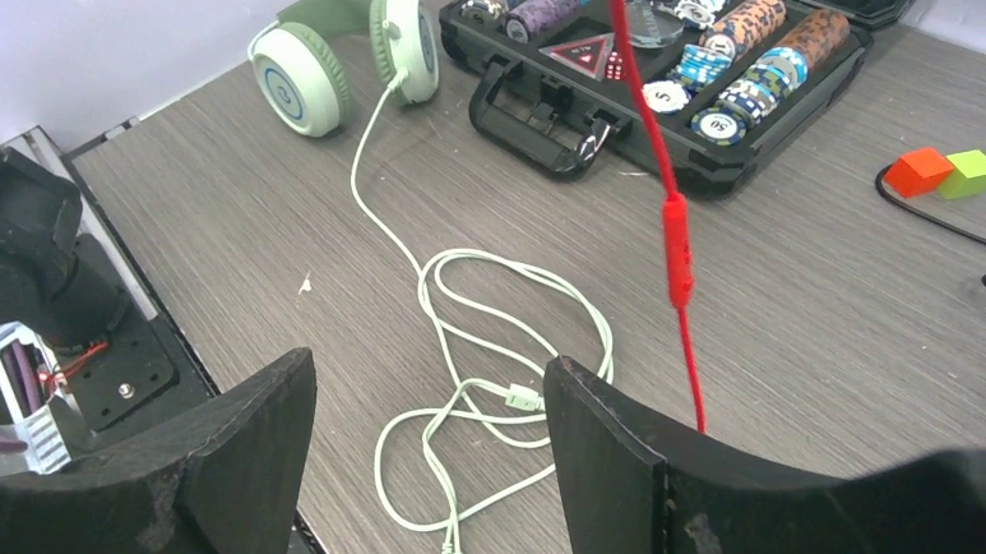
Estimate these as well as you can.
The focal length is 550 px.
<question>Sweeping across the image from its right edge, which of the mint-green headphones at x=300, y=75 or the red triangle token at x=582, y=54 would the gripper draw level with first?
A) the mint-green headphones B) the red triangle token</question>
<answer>B)</answer>
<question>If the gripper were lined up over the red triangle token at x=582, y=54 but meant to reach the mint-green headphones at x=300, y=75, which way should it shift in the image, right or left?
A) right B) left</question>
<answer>B)</answer>
